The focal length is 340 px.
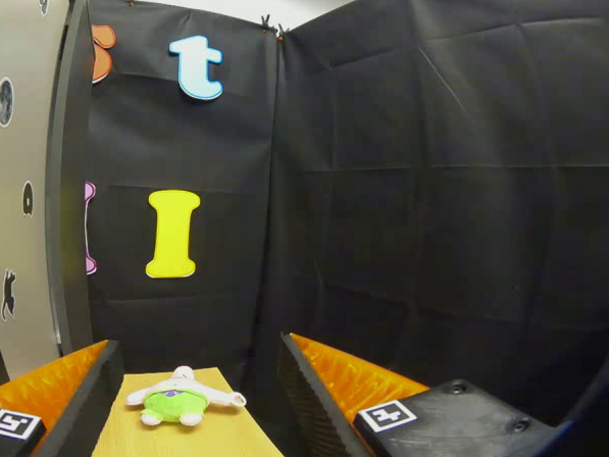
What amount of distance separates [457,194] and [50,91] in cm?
72.8

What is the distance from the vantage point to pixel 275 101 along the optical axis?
1018 mm

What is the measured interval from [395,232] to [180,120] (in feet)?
2.176

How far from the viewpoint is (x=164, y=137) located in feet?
2.625

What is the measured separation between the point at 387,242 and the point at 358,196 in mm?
151

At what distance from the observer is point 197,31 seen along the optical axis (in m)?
0.811

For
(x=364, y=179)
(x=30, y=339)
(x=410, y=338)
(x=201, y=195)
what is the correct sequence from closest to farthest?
(x=30, y=339) < (x=410, y=338) < (x=364, y=179) < (x=201, y=195)

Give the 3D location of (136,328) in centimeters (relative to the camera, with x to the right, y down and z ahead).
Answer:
(-46.8, 35.5, 83.1)

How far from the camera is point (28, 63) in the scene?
0.552ft

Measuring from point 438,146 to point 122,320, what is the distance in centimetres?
95.8

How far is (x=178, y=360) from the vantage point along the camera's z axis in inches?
36.78

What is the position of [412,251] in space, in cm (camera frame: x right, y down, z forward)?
(24.7, 6.2, 71.1)

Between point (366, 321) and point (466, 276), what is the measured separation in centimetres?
28.6

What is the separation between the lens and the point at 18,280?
195 mm

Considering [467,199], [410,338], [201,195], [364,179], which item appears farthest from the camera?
[201,195]

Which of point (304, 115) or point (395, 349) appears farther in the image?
point (304, 115)

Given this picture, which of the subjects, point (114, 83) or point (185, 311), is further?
point (185, 311)

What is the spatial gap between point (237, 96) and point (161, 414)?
0.989 metres

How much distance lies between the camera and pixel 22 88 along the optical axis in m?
0.170

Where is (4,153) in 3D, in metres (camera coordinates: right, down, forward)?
(-0.211, -0.058, 0.154)

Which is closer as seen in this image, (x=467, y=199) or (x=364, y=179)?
(x=467, y=199)

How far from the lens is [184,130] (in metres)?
0.832

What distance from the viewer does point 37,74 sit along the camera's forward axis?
20.1cm
